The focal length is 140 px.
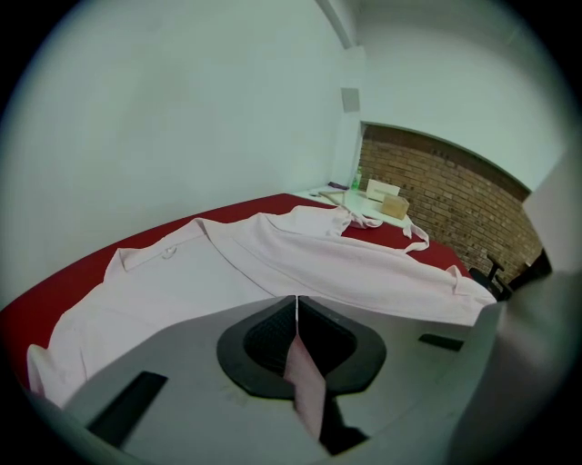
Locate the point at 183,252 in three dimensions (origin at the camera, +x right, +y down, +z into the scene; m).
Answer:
(-0.206, 0.042, 0.211)

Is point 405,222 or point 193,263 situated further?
point 405,222

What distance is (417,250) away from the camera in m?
0.316

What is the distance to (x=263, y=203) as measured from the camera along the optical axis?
498 mm

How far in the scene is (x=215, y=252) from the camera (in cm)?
22.7

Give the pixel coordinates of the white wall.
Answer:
(181, 109)

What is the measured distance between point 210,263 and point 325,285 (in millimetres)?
182

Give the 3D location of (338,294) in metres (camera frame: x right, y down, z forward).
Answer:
(0.057, 0.084, 0.165)

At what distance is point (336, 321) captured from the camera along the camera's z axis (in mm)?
68

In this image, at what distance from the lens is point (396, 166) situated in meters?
1.076

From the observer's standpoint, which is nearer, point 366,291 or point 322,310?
point 322,310

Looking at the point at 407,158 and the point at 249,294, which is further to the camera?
the point at 407,158

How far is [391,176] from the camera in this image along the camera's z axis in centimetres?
113.2

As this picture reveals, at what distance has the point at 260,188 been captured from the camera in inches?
21.06

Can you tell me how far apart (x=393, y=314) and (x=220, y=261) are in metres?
0.270

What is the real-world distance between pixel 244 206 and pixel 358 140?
1.236 m

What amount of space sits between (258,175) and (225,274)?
424mm

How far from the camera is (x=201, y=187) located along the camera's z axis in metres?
0.337
